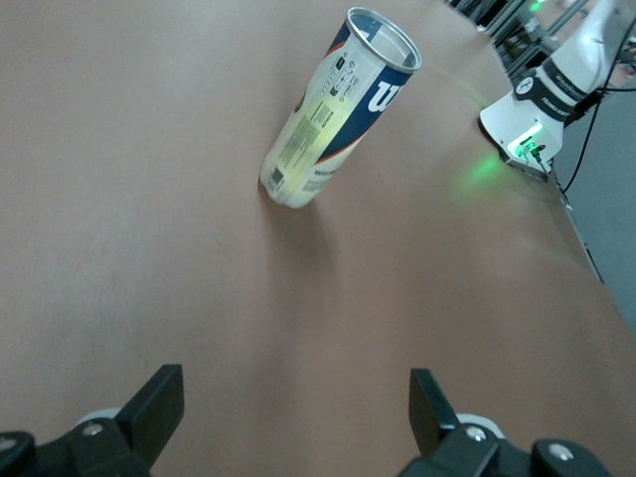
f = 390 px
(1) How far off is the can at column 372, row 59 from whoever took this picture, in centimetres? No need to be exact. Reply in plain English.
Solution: The camera is separated from the can at column 372, row 59 by 31 cm.
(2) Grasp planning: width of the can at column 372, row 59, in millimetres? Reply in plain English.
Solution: The can at column 372, row 59 measures 68 mm across.
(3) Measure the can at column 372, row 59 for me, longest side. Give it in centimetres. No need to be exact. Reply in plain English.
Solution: The longest visible dimension of the can at column 372, row 59 is 21 cm.
